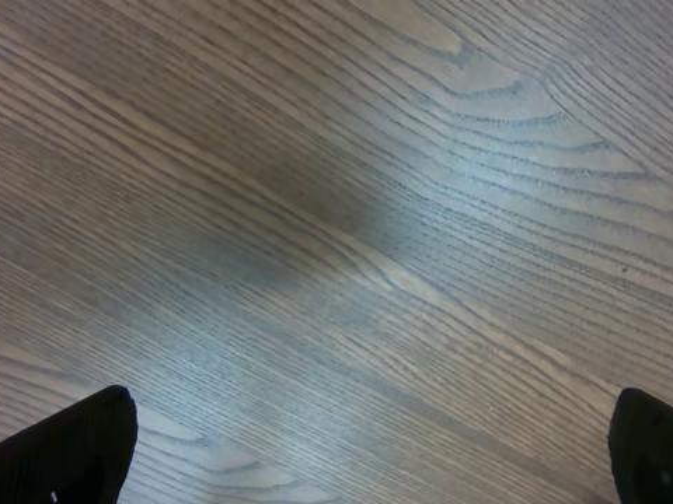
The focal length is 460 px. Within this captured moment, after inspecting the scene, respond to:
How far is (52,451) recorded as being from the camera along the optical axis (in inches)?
2.87

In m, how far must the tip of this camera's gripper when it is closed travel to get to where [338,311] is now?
0.181

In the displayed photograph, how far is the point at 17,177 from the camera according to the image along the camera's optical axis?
0.846 feet

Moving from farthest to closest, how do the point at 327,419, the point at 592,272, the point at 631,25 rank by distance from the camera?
the point at 327,419, the point at 592,272, the point at 631,25

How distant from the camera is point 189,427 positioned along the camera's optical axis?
296 millimetres

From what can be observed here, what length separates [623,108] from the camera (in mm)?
245

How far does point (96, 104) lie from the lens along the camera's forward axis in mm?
248

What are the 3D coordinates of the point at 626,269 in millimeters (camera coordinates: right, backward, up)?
(179, -268, -11)

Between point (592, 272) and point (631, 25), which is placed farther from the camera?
point (592, 272)

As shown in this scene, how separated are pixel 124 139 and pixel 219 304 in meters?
0.105

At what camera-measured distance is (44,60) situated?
0.243 meters

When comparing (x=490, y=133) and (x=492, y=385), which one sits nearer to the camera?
(x=490, y=133)

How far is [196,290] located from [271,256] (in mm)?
49

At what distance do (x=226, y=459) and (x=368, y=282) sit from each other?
6.01 inches

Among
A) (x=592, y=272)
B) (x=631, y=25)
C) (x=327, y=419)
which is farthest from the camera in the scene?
(x=327, y=419)

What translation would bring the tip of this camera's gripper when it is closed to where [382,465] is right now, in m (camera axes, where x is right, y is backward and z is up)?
(0.025, -0.208, -0.110)

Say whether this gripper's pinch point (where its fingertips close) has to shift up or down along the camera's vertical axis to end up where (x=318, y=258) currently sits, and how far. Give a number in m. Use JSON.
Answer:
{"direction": "up", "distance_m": 0.030}

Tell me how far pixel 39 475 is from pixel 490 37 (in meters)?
0.257

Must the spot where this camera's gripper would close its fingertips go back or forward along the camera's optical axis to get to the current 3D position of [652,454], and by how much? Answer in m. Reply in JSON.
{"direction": "back", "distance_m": 0.023}

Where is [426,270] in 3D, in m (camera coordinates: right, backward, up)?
(0.054, -0.269, -0.011)

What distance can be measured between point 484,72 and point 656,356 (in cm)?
21.5

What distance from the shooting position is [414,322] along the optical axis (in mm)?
277

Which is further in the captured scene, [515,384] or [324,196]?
[515,384]

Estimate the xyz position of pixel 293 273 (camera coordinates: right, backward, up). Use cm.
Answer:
(-2.4, -27.0, -1.3)

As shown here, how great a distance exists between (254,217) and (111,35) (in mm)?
117

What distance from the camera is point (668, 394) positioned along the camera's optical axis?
0.289 m

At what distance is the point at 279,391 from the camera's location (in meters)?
0.289
